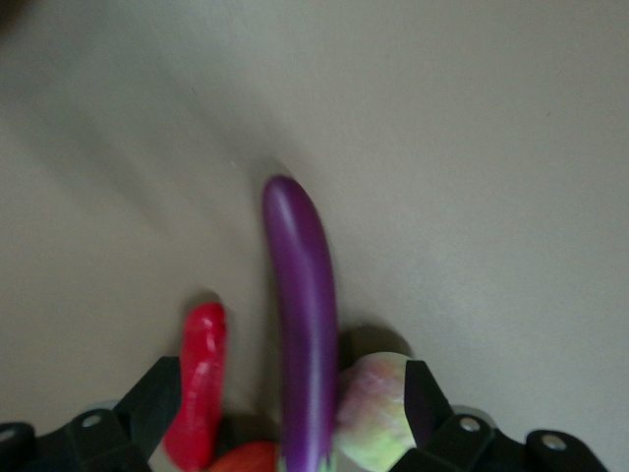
Can you tell how far the point at (23, 330) is from the camera? Write numbers in words. Twenty-seven centimetres.
Does this frame include the eggplant? Return a boolean. True
Report the depth value at the point at (131, 278). Write numbers in words. Twenty-seven centimetres.
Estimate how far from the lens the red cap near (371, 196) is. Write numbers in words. Can't see any red cap.
Can the camera see the tape right now? Return a boolean. False
